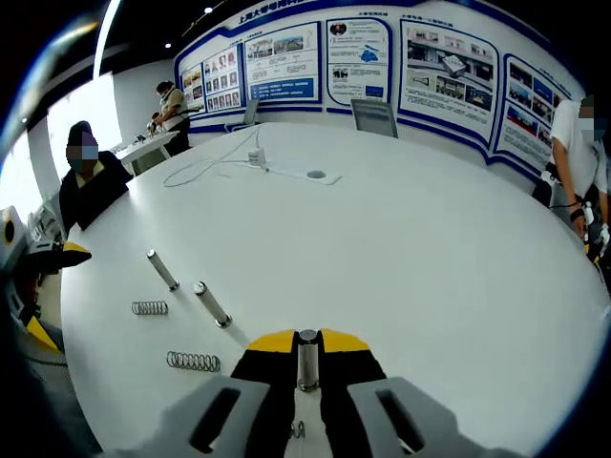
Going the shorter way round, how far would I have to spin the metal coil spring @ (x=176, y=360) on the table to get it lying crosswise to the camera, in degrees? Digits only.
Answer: 8
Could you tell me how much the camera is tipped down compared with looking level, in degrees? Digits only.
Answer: 39
